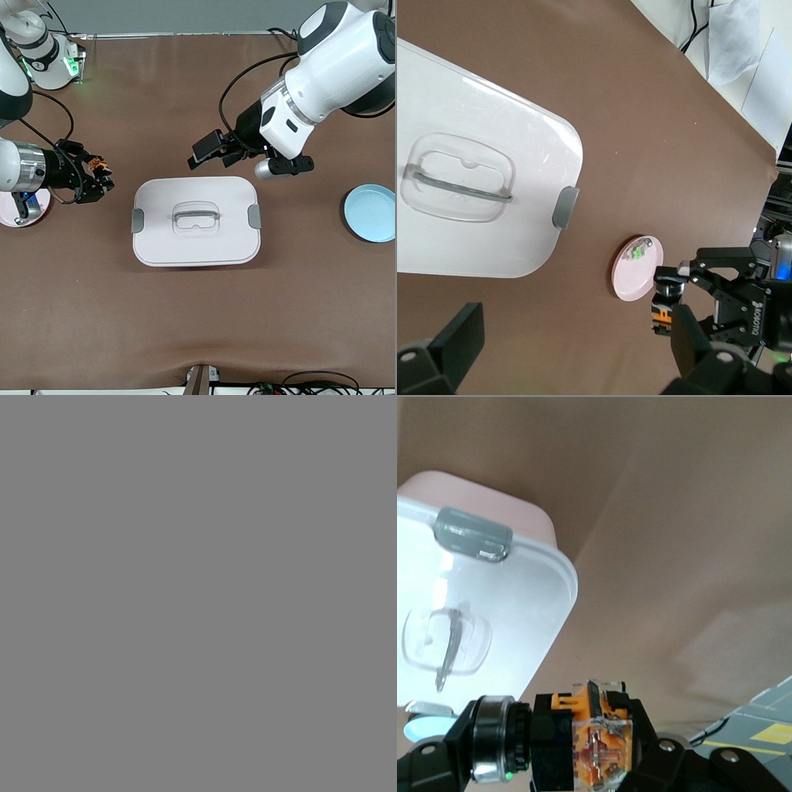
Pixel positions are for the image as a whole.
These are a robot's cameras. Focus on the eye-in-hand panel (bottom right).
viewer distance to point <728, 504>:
45.8 centimeters.
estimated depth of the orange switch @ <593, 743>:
12.3 centimeters.
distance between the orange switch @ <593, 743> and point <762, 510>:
45.9 centimeters.
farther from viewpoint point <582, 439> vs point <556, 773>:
Point <582, 439>.
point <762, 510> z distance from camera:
47.0 centimeters.
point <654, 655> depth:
68.2 centimeters.
